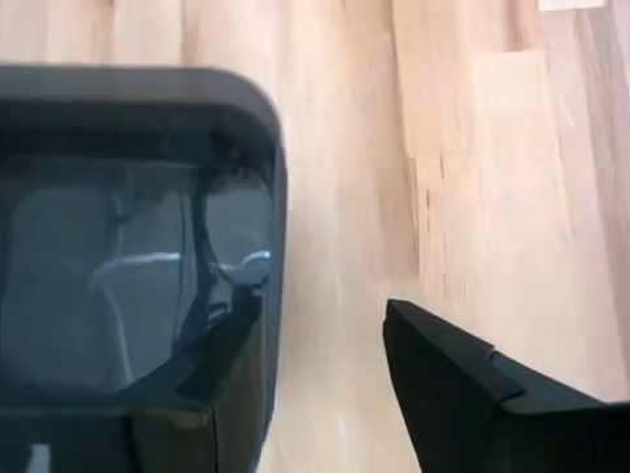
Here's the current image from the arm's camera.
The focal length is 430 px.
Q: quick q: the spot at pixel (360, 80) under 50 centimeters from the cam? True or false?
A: true
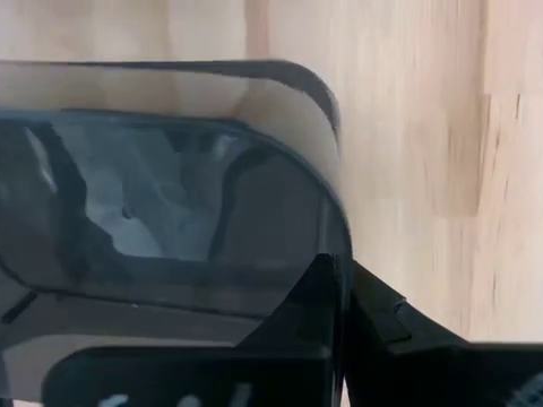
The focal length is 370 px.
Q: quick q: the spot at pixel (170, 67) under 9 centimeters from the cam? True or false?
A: false
